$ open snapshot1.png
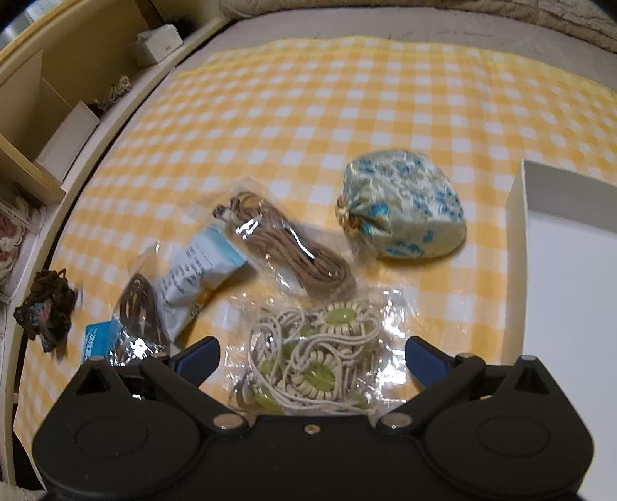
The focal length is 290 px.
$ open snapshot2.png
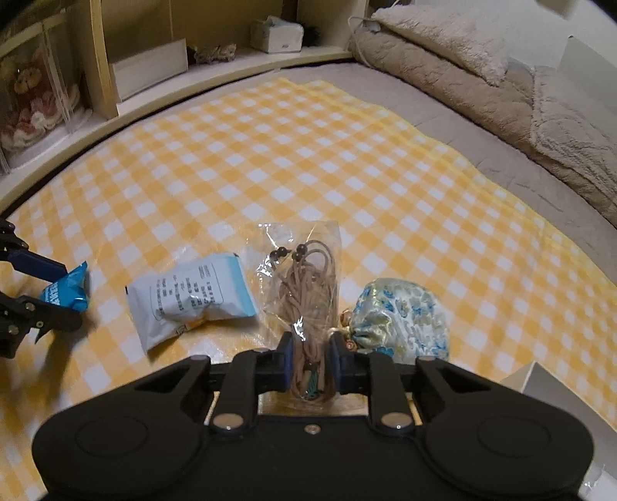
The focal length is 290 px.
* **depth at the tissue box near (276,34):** 518 millimetres
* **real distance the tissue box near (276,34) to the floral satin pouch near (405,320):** 702 millimetres
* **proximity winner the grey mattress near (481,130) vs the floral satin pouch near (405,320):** the floral satin pouch
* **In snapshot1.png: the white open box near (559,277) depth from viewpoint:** 153 millimetres
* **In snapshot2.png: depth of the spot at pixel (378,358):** 91 millimetres
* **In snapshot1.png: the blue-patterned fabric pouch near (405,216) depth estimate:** 168 millimetres
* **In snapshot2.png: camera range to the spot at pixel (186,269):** 204 millimetres
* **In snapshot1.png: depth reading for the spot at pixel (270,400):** 149 millimetres
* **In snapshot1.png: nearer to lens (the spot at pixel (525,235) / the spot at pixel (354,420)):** the spot at pixel (354,420)
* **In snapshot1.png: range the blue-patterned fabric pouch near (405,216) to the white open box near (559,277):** 129 millimetres
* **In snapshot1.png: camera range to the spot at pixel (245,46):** 436 millimetres
